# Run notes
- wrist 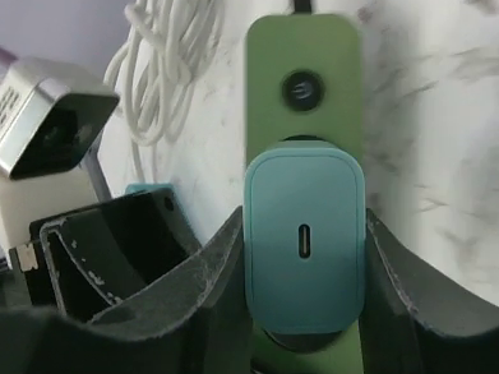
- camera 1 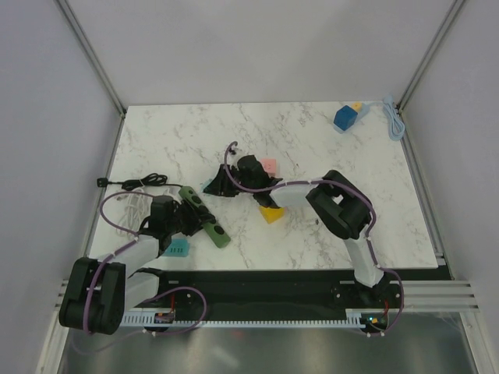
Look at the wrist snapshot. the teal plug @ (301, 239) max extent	1.7 in
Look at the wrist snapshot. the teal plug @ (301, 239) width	1.1 in
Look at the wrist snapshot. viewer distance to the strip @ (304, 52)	7.4 in
